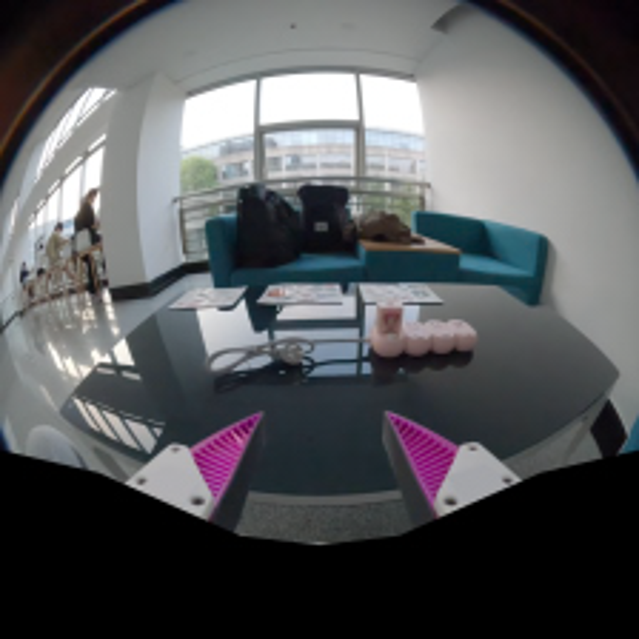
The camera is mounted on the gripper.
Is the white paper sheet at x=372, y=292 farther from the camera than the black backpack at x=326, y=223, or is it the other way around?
black backpack

